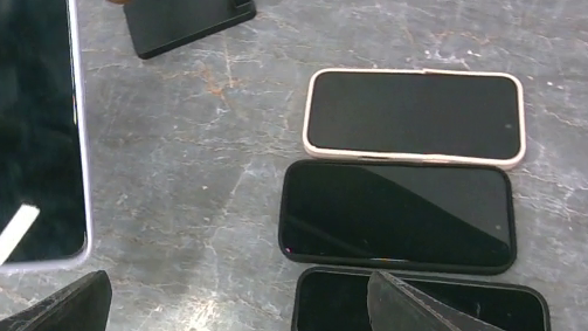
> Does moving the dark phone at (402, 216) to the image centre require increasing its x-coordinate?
no
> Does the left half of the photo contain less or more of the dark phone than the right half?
less
